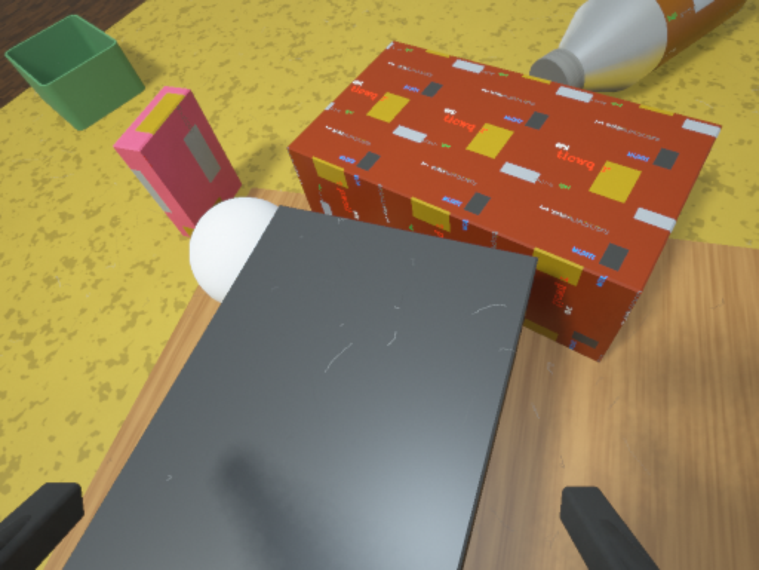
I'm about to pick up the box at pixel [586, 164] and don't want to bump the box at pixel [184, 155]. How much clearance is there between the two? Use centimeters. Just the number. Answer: 6.5
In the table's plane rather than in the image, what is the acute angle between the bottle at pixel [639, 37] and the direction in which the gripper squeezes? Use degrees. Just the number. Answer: 36
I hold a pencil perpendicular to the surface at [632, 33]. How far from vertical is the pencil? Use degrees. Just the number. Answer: 50
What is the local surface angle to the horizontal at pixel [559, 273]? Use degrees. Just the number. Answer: 90
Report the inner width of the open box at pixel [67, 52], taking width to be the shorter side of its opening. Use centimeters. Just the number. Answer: 6.1
